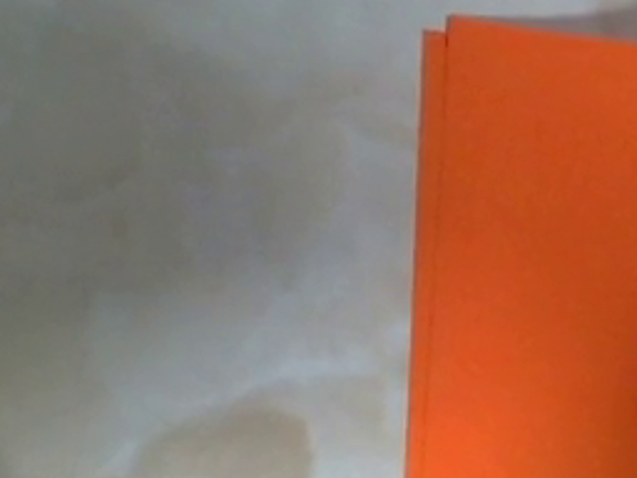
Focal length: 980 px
Prompt: how far away is the spot at (347, 202) from the camera in this shot
Response: 124 mm or so.

Prompt: Tell me if the spot at (483, 232) is farther away than the spot at (222, 412). (yes/no)
Response: yes

Prompt: how far the spot at (222, 412) from the spot at (347, 202)
Response: roughly 30 mm

Prompt: At what distance from the camera does the spot at (364, 63) appear?
Response: Depth: 124 mm.

Prompt: Tell me how far into the scene the spot at (135, 317) sits, measured from the camera.
Response: I'd estimate 107 mm.

Prompt: Please verify whether the lens is less than 200 mm from the spot at (309, 232). (yes/no)
Response: yes

